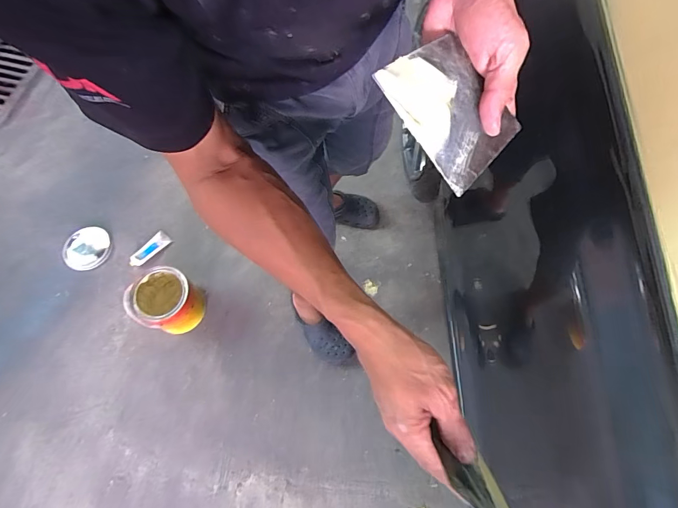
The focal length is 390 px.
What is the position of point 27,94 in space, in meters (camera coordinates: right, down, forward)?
(-1.399, -0.718, 1.725)

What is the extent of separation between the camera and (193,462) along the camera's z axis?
3.367 feet

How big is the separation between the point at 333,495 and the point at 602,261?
88.9 cm

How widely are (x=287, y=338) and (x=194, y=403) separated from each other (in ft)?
1.023

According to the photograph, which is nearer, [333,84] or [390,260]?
[333,84]

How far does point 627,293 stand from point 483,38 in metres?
0.270

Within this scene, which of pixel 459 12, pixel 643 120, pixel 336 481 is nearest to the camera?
pixel 459 12

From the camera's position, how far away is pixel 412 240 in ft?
4.263

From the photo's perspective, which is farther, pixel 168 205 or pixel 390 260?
pixel 168 205

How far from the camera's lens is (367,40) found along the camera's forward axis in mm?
563

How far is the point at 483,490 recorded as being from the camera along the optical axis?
33.5cm

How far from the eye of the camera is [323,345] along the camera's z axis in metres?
1.116

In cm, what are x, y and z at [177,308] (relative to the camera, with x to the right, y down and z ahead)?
(-44.8, 14.9, 107.1)

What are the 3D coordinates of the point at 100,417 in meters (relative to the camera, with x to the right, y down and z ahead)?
(-0.659, 0.450, 1.065)

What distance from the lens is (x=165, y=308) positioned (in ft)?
3.933

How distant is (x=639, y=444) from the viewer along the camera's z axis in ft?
1.205

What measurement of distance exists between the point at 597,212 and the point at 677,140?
10.2cm

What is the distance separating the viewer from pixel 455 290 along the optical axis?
0.827m

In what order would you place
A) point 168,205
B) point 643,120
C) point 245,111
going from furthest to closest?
point 168,205 → point 245,111 → point 643,120

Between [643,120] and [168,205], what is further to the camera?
[168,205]

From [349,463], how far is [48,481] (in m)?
0.785

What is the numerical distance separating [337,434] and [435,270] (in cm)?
56.7

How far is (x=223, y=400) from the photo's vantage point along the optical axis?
1.094 meters
